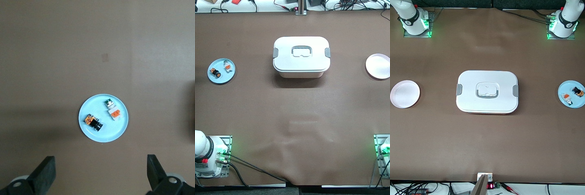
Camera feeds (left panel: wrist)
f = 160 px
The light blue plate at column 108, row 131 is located 17.5 inches from the end effector's fingertips.
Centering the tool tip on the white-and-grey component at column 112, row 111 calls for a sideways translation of 0.4 inches to the right.
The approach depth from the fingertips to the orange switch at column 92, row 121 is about 16.1 inches.
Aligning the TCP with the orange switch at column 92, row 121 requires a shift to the left.
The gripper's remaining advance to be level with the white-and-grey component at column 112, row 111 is 15.9 inches.
